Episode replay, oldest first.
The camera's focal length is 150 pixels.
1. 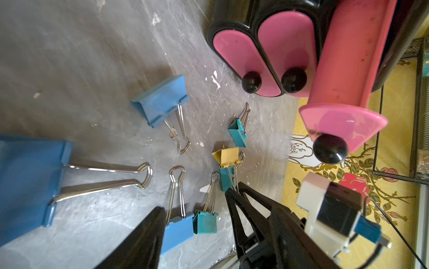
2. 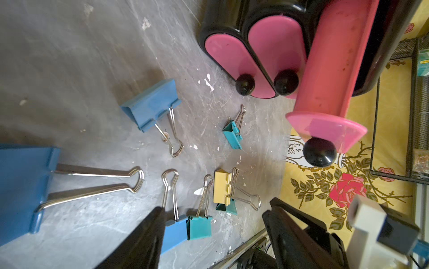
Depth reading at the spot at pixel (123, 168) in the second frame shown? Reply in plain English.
Roughly 137 mm.

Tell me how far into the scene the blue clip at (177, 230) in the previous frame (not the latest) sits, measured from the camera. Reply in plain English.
Somewhere near 168 mm.

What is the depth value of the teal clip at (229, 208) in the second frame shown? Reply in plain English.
Somewhere near 274 mm.

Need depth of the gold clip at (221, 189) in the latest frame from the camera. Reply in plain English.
252 mm or so.

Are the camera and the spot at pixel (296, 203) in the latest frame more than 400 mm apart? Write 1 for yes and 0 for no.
1

